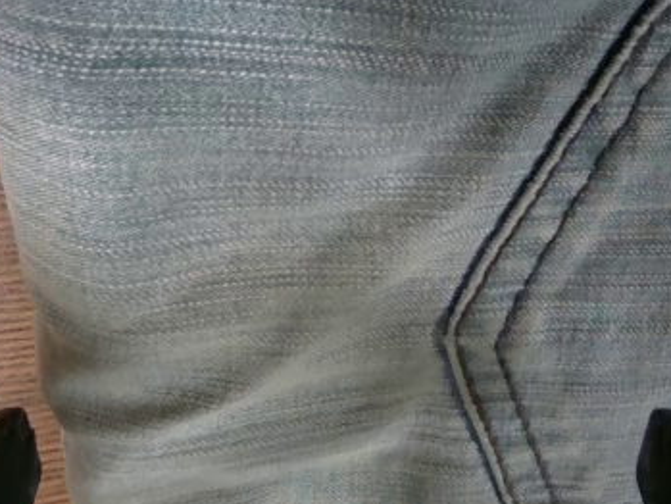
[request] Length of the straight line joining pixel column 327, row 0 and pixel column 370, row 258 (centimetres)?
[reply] ~5.0 centimetres
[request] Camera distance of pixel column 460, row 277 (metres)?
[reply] Close to 0.132 metres.
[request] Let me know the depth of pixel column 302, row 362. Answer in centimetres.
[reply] Around 13.4 centimetres.
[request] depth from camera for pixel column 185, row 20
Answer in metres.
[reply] It's about 0.094 metres away.
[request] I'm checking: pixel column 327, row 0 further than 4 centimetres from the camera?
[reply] Yes.
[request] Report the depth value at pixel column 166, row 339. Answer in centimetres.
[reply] 12.2 centimetres, roughly.
